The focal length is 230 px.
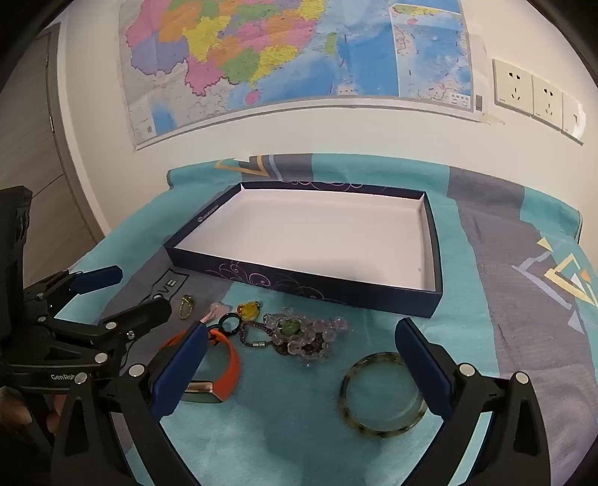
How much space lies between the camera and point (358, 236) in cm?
26.2

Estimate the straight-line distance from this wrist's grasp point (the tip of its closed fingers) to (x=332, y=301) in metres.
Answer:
0.070

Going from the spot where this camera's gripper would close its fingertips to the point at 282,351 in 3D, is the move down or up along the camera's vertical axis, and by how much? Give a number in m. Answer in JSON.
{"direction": "down", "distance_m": 0.034}

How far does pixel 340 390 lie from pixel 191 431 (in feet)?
0.369

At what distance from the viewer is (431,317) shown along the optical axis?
0.543 feet

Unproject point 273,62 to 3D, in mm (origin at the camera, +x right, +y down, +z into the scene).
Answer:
(-51, -367, 311)

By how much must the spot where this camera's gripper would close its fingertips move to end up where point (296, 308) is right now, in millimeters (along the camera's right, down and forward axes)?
(-4, 7, 67)

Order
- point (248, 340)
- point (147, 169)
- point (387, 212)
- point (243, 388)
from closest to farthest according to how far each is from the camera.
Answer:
point (243, 388)
point (248, 340)
point (387, 212)
point (147, 169)

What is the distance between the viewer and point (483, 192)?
0.981 ft

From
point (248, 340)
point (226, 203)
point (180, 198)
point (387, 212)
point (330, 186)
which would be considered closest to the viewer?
point (248, 340)

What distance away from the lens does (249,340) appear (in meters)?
0.176

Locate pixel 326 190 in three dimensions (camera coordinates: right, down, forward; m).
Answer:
(0.039, -0.101, 0.329)

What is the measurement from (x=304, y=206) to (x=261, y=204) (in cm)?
7.4

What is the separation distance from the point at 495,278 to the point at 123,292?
44.8cm

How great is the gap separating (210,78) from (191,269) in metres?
0.429

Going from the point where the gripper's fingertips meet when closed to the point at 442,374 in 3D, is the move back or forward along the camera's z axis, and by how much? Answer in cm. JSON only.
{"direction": "back", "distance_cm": 6.8}

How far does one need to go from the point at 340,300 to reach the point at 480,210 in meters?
0.294

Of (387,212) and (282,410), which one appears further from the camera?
(387,212)

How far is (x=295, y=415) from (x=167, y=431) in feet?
0.331

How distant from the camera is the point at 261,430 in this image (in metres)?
0.118

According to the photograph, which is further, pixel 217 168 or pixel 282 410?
pixel 217 168

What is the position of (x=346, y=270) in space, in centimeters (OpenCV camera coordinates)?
(4.6, 1.2, 22.2)

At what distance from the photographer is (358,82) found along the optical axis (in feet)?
0.967

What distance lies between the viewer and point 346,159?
1.261 feet

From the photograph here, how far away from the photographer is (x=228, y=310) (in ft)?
0.658

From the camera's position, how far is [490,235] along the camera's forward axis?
0.749 ft
